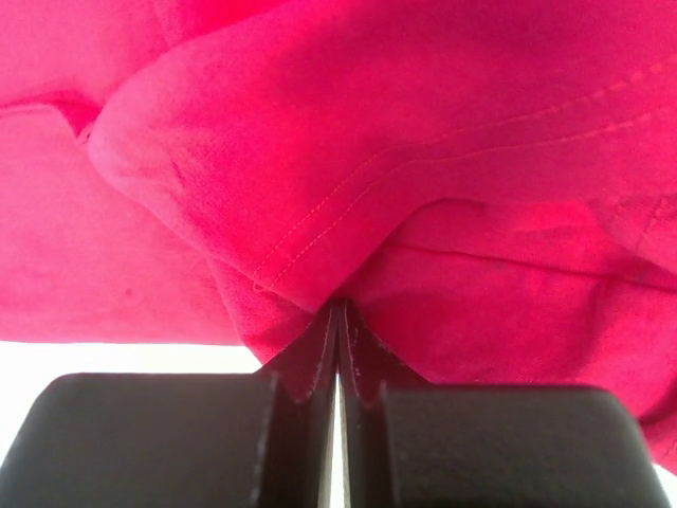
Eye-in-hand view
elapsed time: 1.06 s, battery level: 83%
Depth to point <287, 157>, please. Report lengths in millimetres. Just the number. 132
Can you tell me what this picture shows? A dark two-fingered gripper is at a piece of bunched and folded reddish-pink fabric with visible stitching, lying on a white surface.
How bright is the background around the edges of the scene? It is very bright, looking almost pure white.
Straight-line distance, point <287, 157> to the red t-shirt seen at <349, 212> in millimetres? Just the number. 27
I want to know how far point <251, 197> is from point <445, 184>. Report lengths in millimetres. Just the number. 64
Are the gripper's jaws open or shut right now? The jaws look closed, with their tips together at the fabric.
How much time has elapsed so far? The elapsed time is 1.06 s.
Please report the distance between the lens and the red t-shirt seen at <349, 212>. Report lengths in millimetres. Just the number. 139
